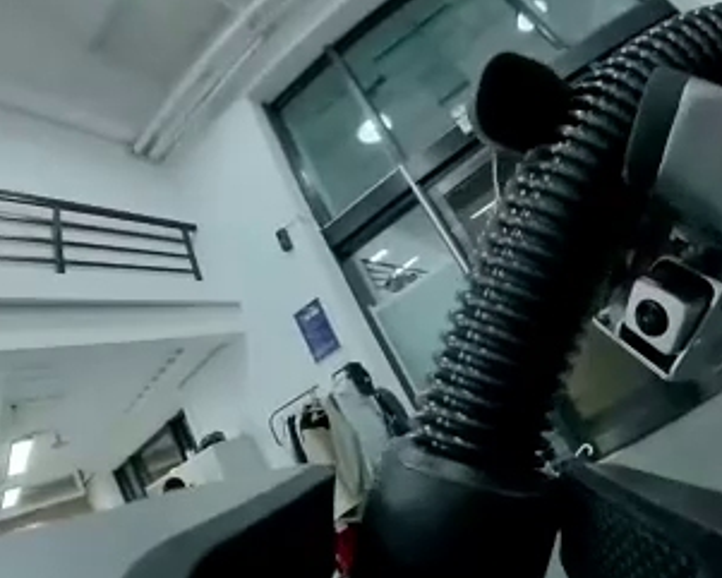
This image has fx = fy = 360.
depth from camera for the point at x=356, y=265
326.8 centimetres

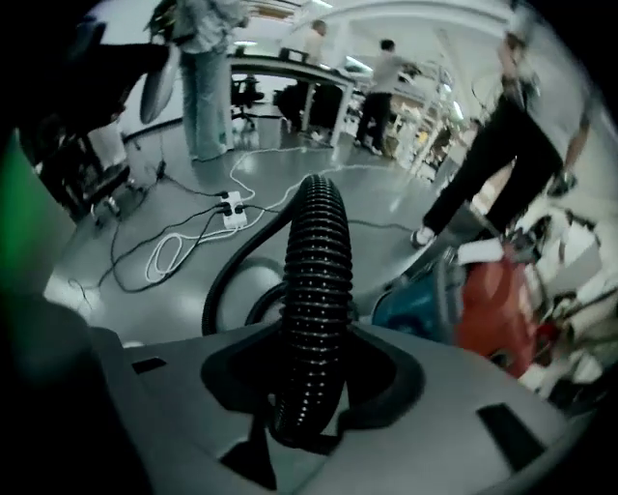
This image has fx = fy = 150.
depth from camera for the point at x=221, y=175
79.0 centimetres

